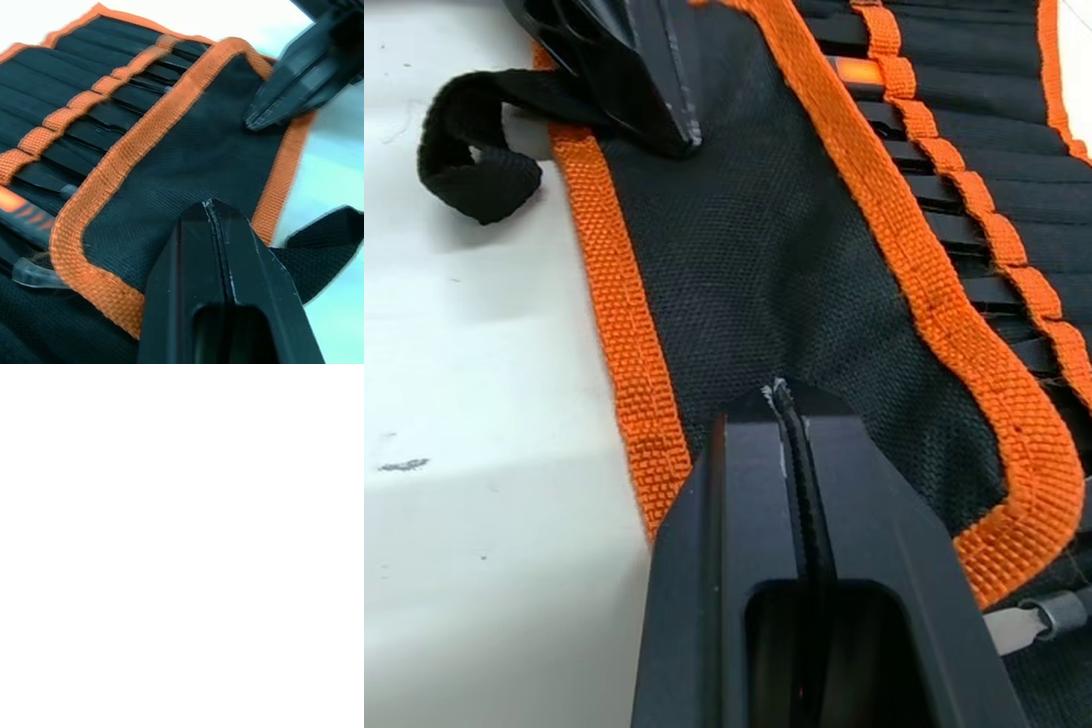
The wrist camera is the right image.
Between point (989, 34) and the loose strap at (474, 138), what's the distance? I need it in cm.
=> around 16.7cm
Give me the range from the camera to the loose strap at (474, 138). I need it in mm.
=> around 113mm
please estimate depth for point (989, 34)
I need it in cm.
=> around 19.1cm
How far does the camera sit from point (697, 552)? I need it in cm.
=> around 6.3cm
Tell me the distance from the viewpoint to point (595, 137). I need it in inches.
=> around 5.2in
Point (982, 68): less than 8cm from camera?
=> nope
